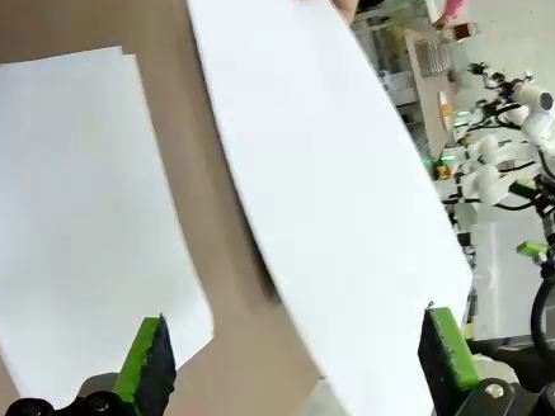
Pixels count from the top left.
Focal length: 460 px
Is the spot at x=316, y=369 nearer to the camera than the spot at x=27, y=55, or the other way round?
The spot at x=27, y=55
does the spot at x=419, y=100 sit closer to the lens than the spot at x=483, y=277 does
Yep
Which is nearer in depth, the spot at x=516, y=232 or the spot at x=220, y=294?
The spot at x=220, y=294
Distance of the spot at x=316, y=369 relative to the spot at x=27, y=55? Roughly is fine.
About 0.6 meters
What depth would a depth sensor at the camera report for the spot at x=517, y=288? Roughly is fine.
About 2.1 meters
